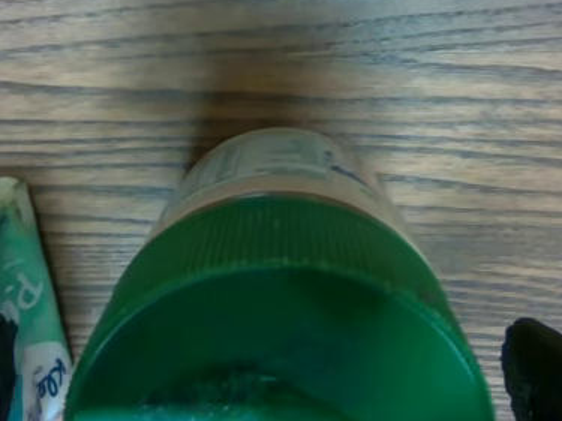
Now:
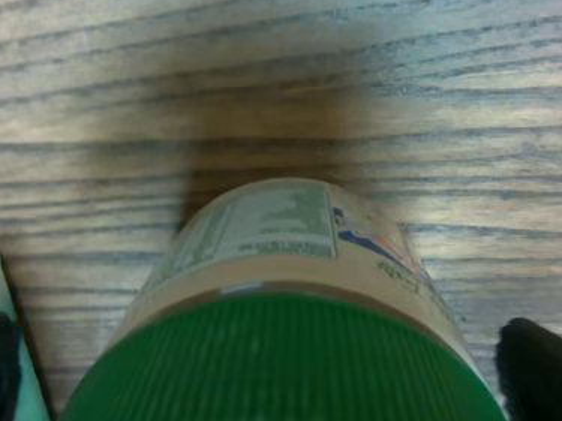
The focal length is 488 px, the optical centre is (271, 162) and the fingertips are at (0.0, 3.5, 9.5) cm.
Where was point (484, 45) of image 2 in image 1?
[456, 27]
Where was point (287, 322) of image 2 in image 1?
[298, 212]
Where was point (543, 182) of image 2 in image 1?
[496, 145]
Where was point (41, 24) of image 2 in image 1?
out of view
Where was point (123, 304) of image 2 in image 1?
[134, 232]
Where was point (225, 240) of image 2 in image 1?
[242, 166]
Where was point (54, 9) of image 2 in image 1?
out of view
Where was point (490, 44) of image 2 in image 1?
[461, 26]
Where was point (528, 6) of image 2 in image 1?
out of view
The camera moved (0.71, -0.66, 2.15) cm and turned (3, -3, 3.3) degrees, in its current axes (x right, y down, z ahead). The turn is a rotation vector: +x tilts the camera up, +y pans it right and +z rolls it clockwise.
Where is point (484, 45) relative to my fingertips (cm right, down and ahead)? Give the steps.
In image 1: (456, 27)
Lens distortion: small
With the camera's turn undone = (456, 27) rotated by (-3, 3, -3.3) degrees = (476, 40)
Disparity in x = 476 - 484 = -8 px, too small to triangulate
Depth ≈ 11.4 cm
Right of the camera = (x - centre x) · depth / focal length = (484 - 271) · 11.4 / 488 = 5.0 cm
Down from the camera = (y - centre y) · depth / focal length = (45 - 162) · 11.4 / 488 = -2.7 cm
From the fingertips = (right, down, depth) - fingertips = (5.0, -2.7, 11.4) - (0.0, 3.5, 9.5) = (5.0, -6.2, 1.9) cm
Between the fingers? no
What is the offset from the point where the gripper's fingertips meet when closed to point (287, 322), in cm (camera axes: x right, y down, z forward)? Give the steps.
In image 1: (298, 212)
Lens distortion: small
With the camera's turn undone = (298, 212) rotated by (-3, 3, -3.3) degrees = (328, 236)
Disparity in y = 236 - 322 = -86 px
Pixels from centre = 236 - 162 = 74 px
Depth = (focal length · move down - pixels from centre · move ahead) / disparity = (488 · (-0.66) - 74 · 2.15) / (-86) = (-322.08 - 159.1) / (-86) = -481.18 / (-86) = 5.6 cm
Right of the camera = (x - centre x) · depth / focal length = (287 - 271) · 5.6 / 488 = 0.2 cm
Down from the camera = (y - centre y) · depth / focal length = (322 - 162) · 5.6 / 488 = 1.8 cm
From the fingertips = (right, down, depth) - fingertips = (0.2, 1.8, 5.6) - (0.0, 3.5, 9.5) = (0.2, -1.7, -3.9) cm
Between the fingers? no
